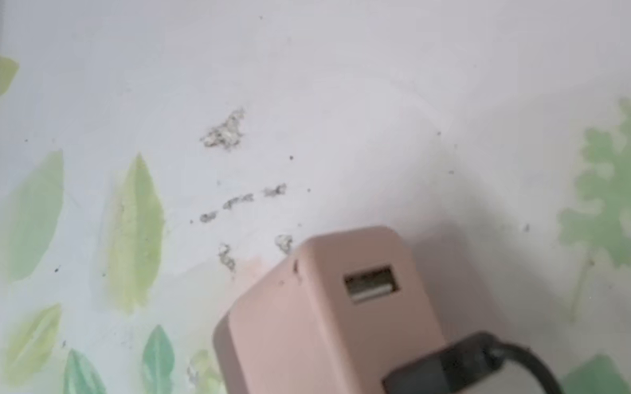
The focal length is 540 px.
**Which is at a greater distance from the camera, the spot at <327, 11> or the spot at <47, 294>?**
The spot at <47, 294> is farther.

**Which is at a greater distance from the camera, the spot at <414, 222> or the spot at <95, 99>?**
The spot at <95, 99> is farther.

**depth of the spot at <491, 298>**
Maybe 114 millimeters.

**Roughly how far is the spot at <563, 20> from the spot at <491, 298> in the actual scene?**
Just about 59 millimeters.

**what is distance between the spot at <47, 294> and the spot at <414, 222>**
About 137 millimeters apart.

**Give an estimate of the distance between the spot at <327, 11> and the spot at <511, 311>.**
About 87 millimeters, straight-line.

